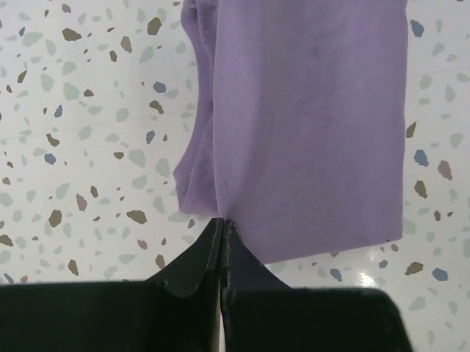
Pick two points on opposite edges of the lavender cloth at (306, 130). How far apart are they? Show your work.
Actual size: about 22.0 cm
Edges: (194, 127), (403, 133)
Size in pixels = sqrt((403 - 194)^2 + (133 - 127)^2) = 209 px
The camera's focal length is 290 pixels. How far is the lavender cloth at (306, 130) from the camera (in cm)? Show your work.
Depth = focal length * actual size / size in pixels = 290 * 22.0 / 209 = 30.5 cm
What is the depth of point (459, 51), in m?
0.289
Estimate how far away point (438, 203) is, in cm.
29.1
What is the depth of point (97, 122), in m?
0.331
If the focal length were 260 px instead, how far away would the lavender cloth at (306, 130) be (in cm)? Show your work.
Depth = focal length * actual size / size in pixels = 260 * 22.0 / 209 = 27.4 cm
